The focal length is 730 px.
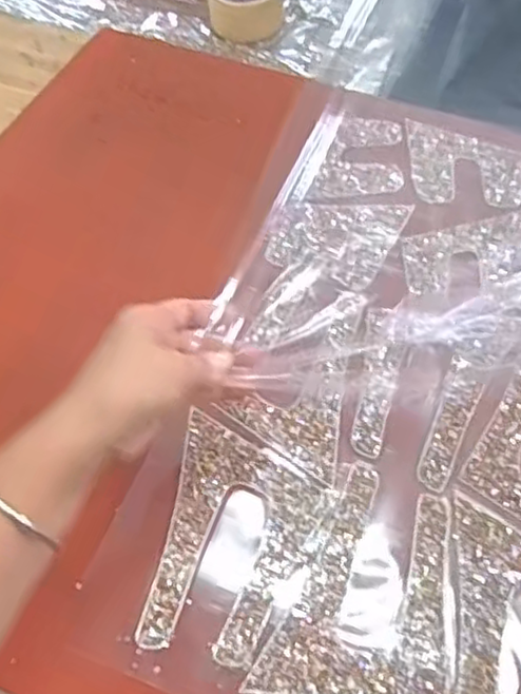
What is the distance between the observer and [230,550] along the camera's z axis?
0.48 meters

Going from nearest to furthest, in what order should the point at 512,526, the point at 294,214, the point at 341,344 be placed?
the point at 512,526 → the point at 341,344 → the point at 294,214

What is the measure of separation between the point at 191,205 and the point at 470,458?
36.1 centimetres

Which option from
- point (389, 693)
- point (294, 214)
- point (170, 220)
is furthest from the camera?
point (170, 220)

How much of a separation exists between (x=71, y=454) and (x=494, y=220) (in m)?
0.42

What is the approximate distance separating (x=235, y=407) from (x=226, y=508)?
0.247 feet

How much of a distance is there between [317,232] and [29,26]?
1.451ft

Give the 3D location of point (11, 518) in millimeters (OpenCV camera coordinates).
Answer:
(-125, 86, 370)

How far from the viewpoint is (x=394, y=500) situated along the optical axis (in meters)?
0.50

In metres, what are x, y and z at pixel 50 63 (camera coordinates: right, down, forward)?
(-0.229, -0.308, 0.784)

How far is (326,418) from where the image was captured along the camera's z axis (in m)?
0.53

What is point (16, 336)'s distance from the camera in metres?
0.64

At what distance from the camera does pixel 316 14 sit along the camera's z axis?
0.93 m

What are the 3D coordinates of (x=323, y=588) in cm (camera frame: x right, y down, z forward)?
(4.0, 15.4, 47.2)

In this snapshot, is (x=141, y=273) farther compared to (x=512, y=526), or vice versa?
(x=141, y=273)

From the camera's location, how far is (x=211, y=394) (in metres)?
0.45

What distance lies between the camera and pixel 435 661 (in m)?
0.45

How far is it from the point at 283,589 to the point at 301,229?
0.967 ft

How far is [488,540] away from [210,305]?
0.784 ft

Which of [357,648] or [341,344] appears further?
[341,344]

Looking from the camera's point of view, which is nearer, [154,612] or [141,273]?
[154,612]

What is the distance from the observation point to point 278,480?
510 mm

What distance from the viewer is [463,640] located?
1.486ft
